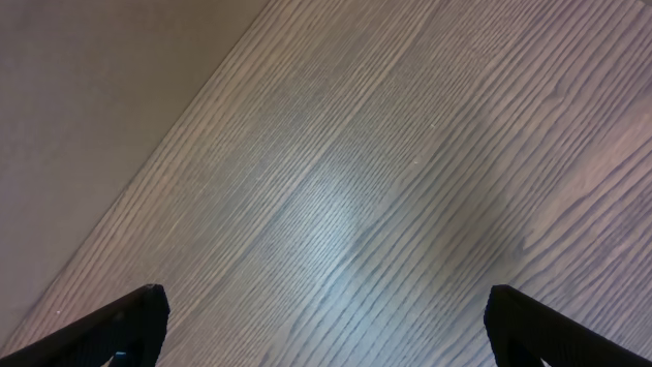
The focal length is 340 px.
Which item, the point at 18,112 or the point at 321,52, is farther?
the point at 321,52

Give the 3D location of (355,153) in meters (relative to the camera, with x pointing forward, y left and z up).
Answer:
(0.352, -0.031, 0.031)

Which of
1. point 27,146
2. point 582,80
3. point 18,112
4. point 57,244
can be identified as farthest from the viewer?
point 57,244

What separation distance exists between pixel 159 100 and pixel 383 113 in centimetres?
24.3

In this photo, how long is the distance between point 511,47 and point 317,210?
0.839 feet

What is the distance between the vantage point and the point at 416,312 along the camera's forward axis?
0.324 meters

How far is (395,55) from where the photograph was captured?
0.356m

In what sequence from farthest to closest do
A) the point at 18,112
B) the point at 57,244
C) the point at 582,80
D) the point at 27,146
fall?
the point at 57,244
the point at 582,80
the point at 27,146
the point at 18,112

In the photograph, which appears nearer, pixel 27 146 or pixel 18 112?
pixel 18 112

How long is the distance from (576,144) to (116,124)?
0.449 m

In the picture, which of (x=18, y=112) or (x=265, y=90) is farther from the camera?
(x=265, y=90)

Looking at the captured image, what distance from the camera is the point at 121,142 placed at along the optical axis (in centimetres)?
35.5

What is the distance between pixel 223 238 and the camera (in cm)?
36.9

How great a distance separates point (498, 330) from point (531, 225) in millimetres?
268

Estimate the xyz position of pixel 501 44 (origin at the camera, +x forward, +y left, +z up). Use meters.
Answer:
(0.336, -0.177, 0.139)

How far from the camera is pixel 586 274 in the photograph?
11.87 inches

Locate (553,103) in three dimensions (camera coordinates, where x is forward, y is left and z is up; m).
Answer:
(0.321, -0.218, 0.076)

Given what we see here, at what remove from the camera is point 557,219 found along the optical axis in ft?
1.019

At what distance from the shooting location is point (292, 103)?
37.1cm

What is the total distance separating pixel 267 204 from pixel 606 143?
1.090ft

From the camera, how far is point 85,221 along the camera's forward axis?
386 mm

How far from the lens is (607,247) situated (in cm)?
30.1

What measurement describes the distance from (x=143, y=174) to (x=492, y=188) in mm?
387
